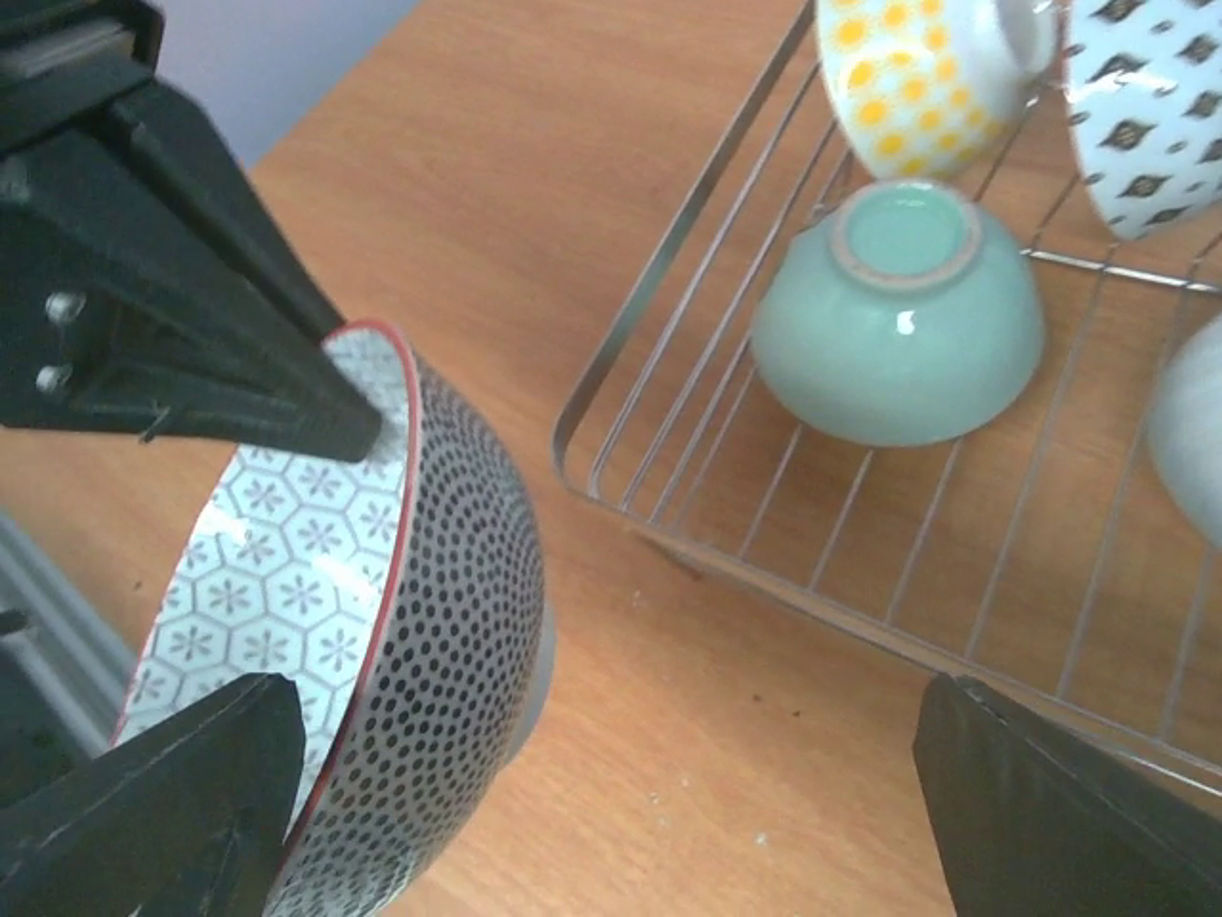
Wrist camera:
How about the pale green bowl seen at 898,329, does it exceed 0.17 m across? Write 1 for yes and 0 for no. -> 0
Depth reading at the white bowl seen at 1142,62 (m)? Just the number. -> 0.255
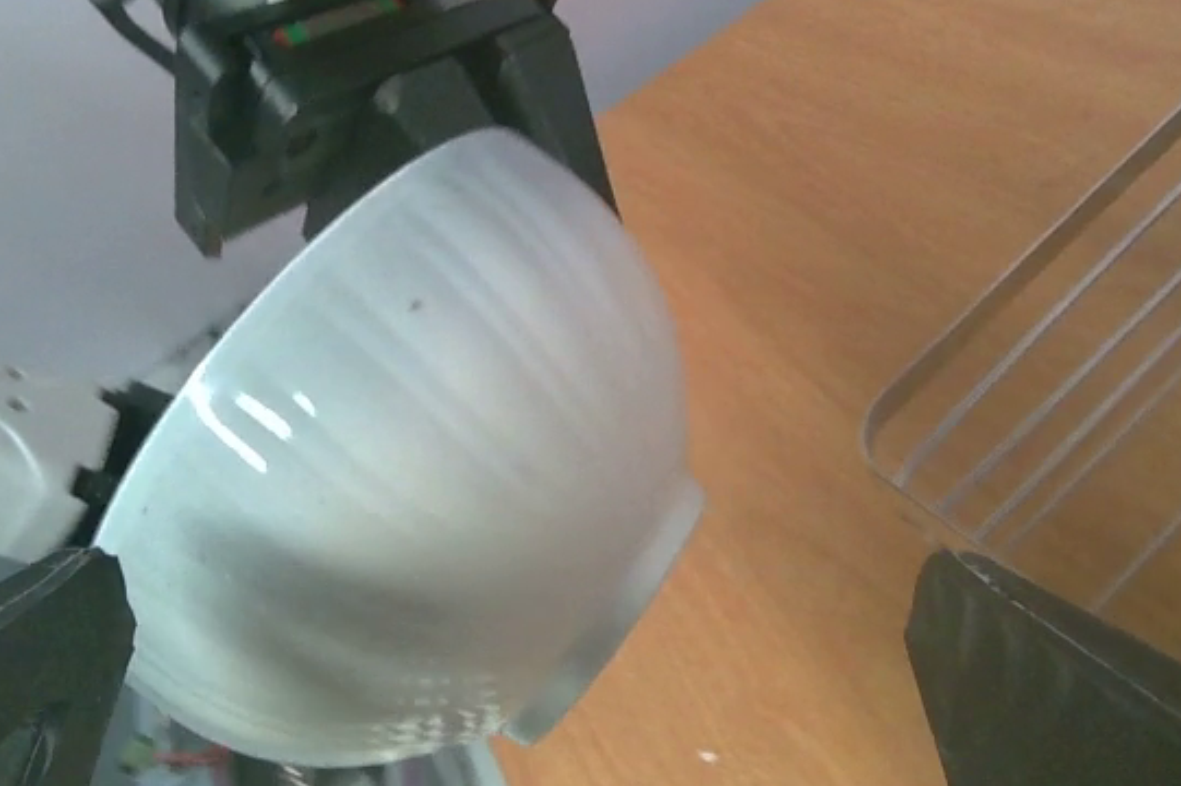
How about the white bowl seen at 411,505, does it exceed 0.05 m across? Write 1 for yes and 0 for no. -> 1
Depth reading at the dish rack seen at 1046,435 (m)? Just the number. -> 0.342
